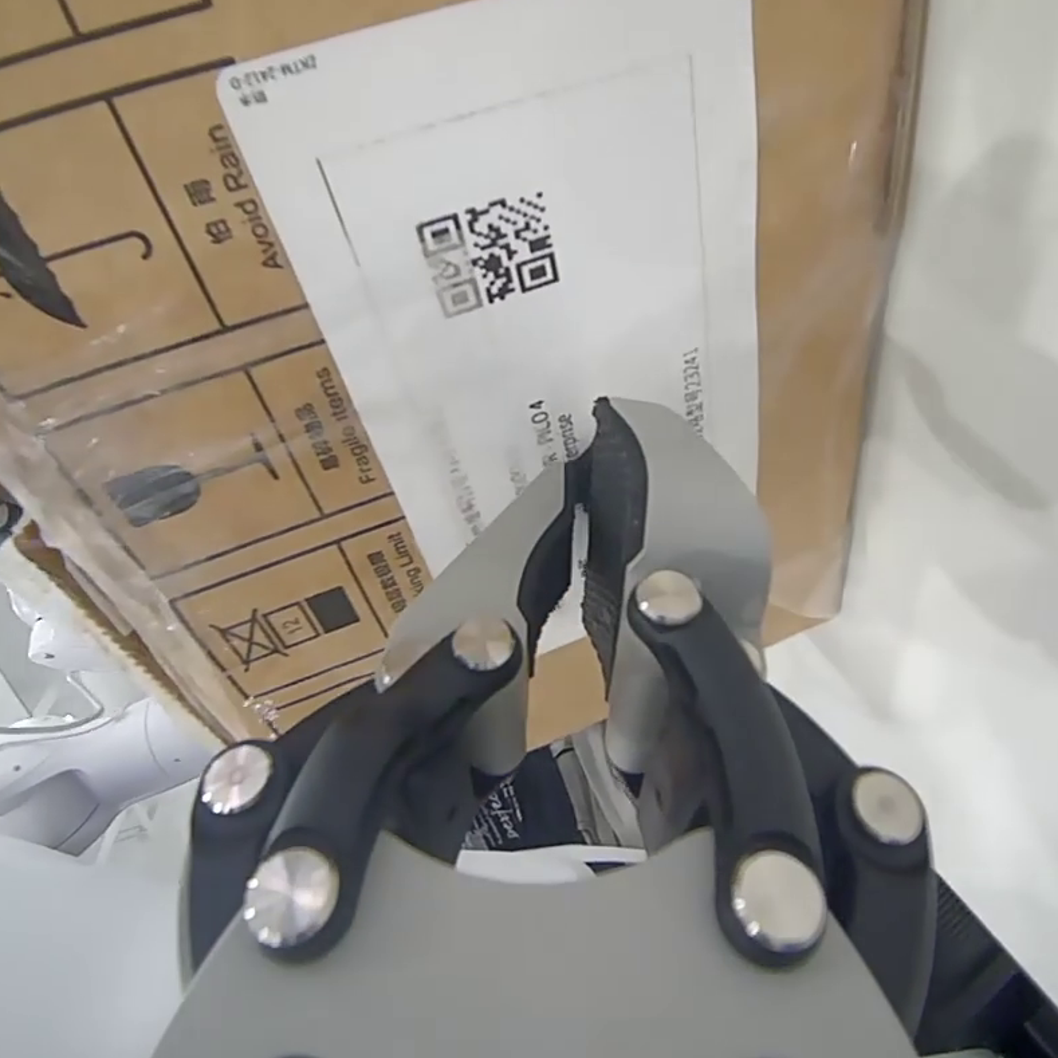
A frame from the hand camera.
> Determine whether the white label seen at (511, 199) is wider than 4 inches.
no
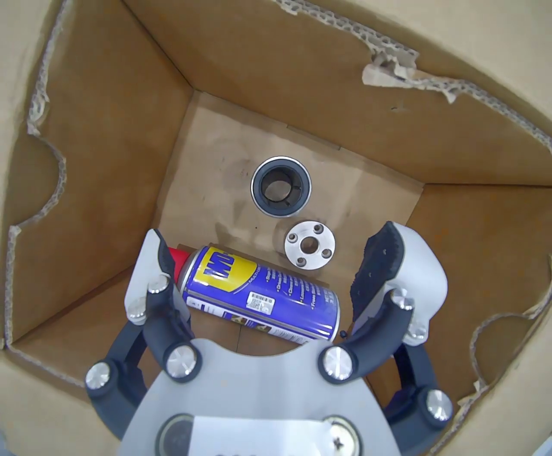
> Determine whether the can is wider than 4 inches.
no
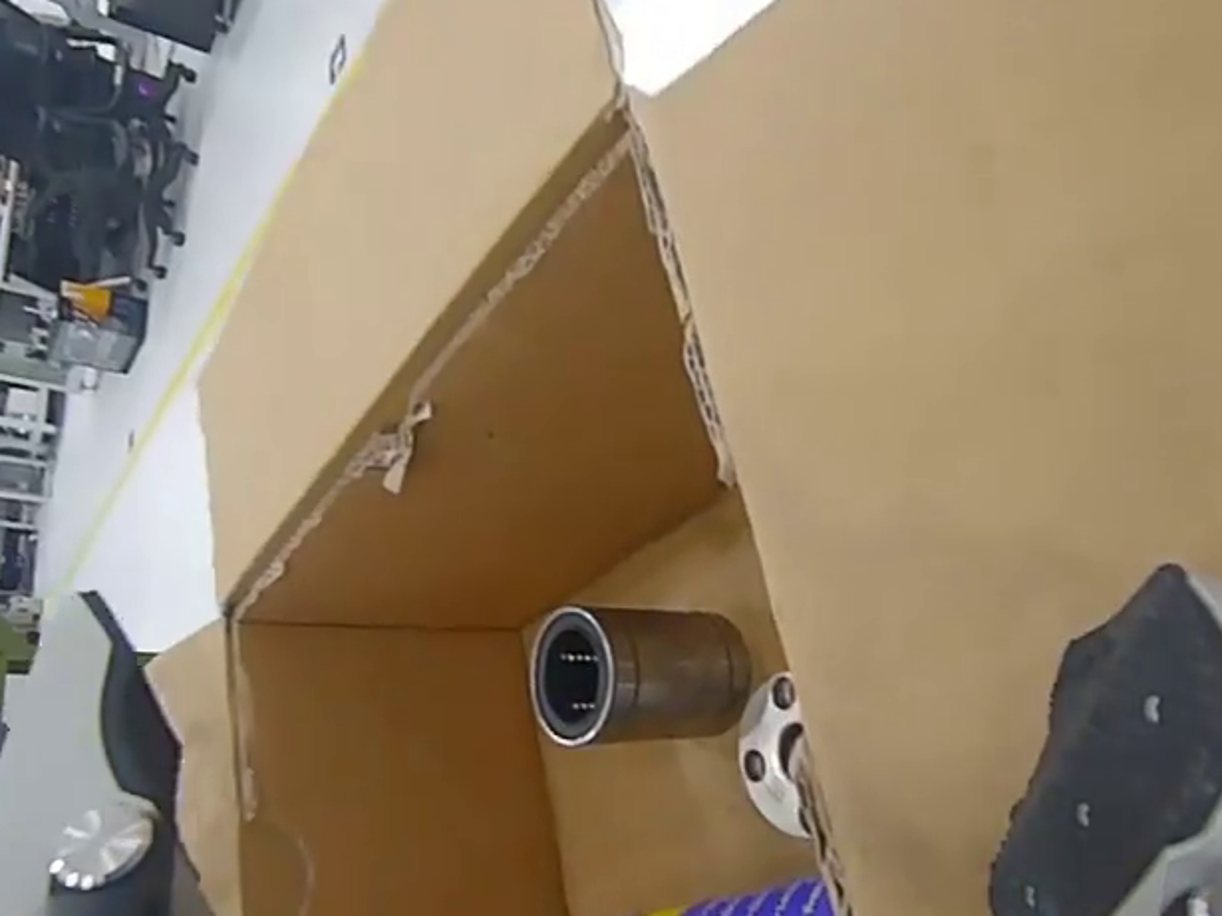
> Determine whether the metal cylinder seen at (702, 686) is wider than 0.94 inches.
yes
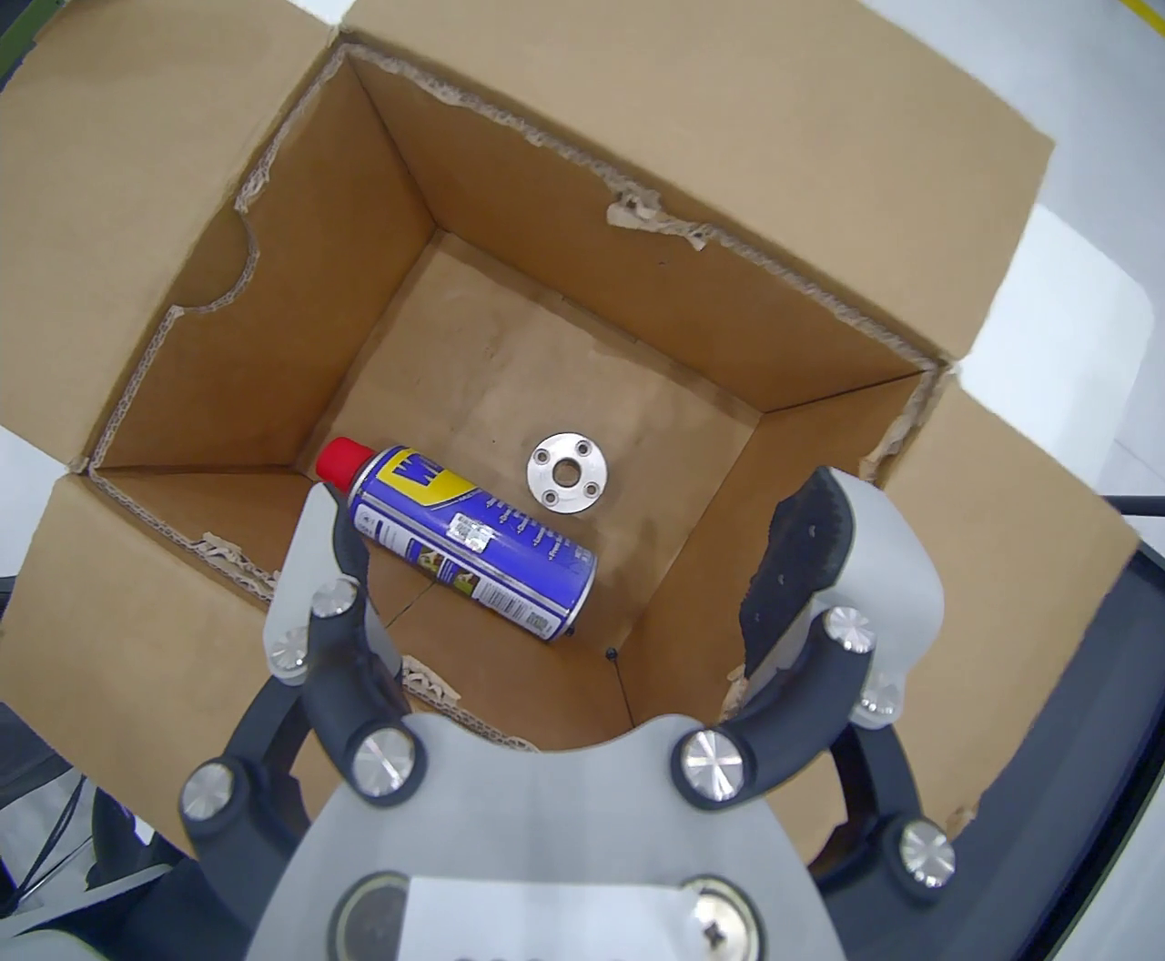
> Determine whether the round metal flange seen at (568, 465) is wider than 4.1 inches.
no
